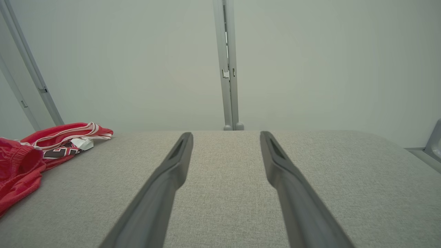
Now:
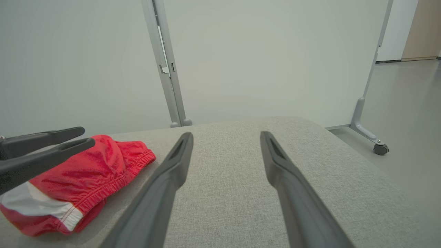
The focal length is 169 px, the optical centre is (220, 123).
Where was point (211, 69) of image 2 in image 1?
[271, 75]
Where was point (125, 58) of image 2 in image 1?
[192, 62]
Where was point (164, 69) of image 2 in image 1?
[225, 74]
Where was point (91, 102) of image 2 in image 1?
[157, 100]
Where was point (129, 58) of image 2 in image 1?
[195, 62]
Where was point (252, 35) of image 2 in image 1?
[319, 43]
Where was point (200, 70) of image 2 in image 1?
[259, 76]
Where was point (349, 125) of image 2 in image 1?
[423, 149]
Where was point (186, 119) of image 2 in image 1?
[238, 123]
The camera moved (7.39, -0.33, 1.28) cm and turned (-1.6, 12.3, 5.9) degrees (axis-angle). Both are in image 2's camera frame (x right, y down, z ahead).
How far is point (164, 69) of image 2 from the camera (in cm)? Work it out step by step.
In image 1: (225, 74)
Lens distortion: small
Without the rotation = (225, 74) rotated by (1.6, -12.3, -5.9) degrees = (183, 69)
Disparity in x = 183 - 164 = 19 px
Pixels from centre = 183 - 220 = -37 px
Depth = (focal length * move right - pixels from centre * move ahead) / disparity = (169 * 7.39 - (-37) * 1.28) / 19 = (1248.91 - (-47.36)) / 19 = 1296.27 / 19 = 68.2 cm
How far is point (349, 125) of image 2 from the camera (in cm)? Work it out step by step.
In image 1: (423, 149)
Lens distortion: too large to triangulate
Depth by eye: about 93.3 cm
